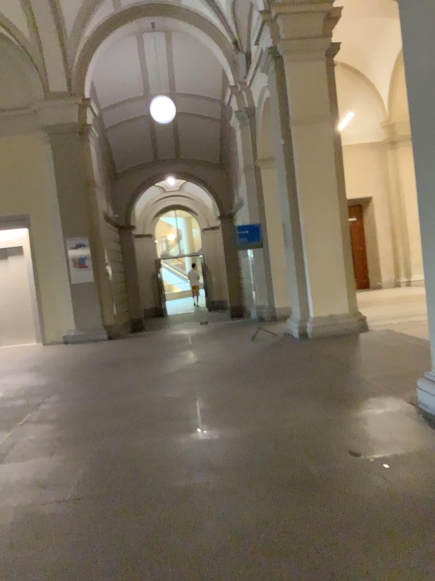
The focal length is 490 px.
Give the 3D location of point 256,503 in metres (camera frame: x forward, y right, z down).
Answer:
(2.41, 0.19, 1.06)

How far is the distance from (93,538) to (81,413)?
85.3 inches

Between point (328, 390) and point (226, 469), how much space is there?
5.43 ft

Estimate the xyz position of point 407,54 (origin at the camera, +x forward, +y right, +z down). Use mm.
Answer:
(3252, 1268, -1565)

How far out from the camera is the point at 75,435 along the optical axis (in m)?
3.77

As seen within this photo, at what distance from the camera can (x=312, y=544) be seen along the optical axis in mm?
2021

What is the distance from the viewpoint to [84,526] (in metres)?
2.38

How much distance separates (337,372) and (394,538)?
110 inches

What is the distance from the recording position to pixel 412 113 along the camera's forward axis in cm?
330

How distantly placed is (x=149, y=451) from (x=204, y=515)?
39.2 inches

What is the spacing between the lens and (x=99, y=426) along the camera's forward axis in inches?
154

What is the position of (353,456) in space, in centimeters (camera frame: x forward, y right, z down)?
(284, 79, 98)

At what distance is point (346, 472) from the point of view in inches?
104

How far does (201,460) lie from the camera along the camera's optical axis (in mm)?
3027

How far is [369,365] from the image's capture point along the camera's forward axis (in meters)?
4.86

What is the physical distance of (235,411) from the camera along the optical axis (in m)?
3.97

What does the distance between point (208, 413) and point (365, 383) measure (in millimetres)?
1410
